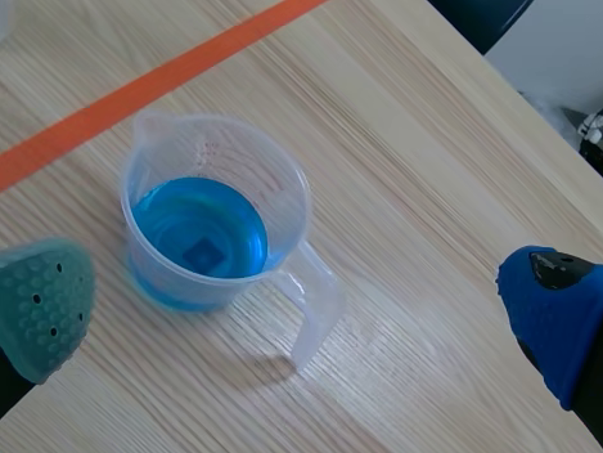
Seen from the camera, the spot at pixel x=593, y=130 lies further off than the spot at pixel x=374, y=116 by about 120.6 cm.
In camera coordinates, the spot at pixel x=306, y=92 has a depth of 41.8 cm.
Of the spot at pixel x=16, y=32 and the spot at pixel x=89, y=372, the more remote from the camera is the spot at pixel x=16, y=32.
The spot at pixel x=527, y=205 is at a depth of 46.6 cm.
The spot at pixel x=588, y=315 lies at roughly 8.7 cm from the camera.
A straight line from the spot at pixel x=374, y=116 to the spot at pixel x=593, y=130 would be 154.2 cm long.
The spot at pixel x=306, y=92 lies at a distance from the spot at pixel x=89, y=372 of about 26.4 cm.
